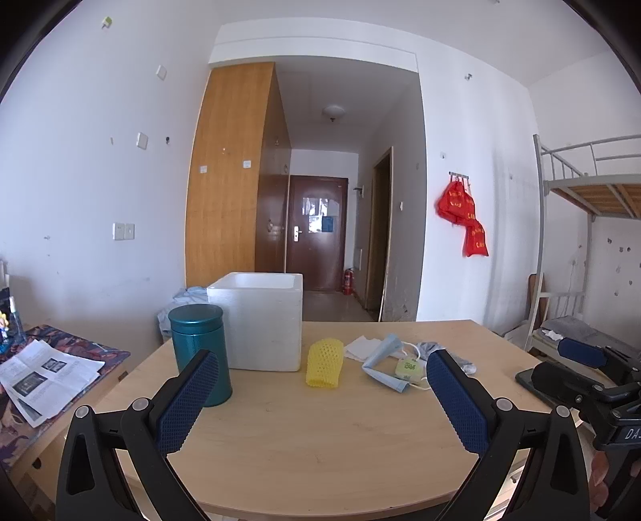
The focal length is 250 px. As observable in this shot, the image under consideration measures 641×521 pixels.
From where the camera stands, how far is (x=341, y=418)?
318 millimetres

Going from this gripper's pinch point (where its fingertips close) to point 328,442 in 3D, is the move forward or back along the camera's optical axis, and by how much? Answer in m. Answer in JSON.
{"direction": "forward", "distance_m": 0.137}

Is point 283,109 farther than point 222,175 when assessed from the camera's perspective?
Yes

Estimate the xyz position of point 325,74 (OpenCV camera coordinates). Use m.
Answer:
(0.036, -1.900, 1.708)

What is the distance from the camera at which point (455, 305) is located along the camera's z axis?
6.045 ft

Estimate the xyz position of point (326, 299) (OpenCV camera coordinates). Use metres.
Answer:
(0.074, 0.322, 3.901)

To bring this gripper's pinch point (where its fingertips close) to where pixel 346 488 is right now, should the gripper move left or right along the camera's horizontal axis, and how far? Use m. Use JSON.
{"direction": "right", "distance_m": 0.027}

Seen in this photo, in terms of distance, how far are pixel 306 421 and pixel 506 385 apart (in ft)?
1.294

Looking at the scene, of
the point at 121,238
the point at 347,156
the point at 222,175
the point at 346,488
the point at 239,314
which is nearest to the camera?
the point at 346,488

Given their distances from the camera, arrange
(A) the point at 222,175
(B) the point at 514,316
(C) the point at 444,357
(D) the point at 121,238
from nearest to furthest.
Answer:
(C) the point at 444,357 → (D) the point at 121,238 → (A) the point at 222,175 → (B) the point at 514,316

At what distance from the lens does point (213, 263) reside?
5.816 ft

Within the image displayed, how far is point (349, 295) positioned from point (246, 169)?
114.79 inches

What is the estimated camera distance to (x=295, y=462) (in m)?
0.231

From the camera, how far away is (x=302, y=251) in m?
4.304

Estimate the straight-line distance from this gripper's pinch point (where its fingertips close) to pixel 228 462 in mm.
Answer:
227

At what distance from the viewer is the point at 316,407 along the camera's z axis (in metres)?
0.343

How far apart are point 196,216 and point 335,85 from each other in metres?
1.823

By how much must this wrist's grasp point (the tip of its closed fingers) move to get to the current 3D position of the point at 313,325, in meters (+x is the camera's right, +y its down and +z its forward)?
(-0.023, 0.099, 0.565)

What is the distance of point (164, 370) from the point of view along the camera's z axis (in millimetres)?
382

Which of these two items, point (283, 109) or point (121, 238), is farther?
point (283, 109)

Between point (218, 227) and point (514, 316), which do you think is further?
point (514, 316)

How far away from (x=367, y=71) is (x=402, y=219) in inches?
57.69

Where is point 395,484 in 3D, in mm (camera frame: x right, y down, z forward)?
(81, 229, 193)

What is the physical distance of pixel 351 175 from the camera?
412.6 cm

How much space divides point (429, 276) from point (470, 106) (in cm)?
166.9

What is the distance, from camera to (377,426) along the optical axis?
0.981ft

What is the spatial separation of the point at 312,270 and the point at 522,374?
160.04 inches
